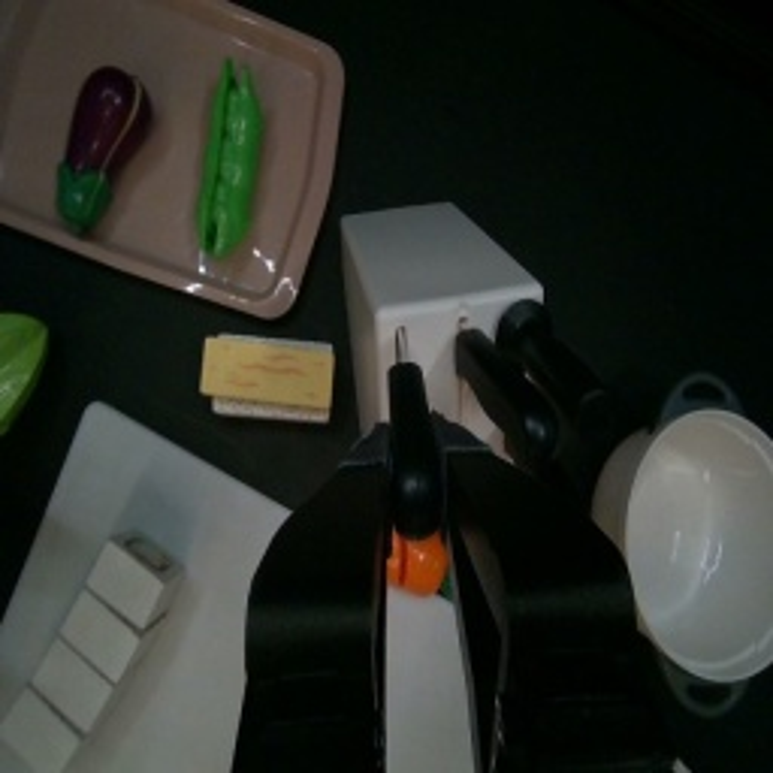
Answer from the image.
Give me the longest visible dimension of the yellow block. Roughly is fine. 77 millimeters.
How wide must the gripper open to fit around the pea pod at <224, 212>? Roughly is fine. 30 millimeters.
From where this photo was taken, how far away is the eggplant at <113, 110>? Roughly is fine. 280 millimeters.
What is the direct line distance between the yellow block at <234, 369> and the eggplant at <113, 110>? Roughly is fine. 137 millimeters.
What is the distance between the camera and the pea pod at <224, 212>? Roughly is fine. 290 millimeters.
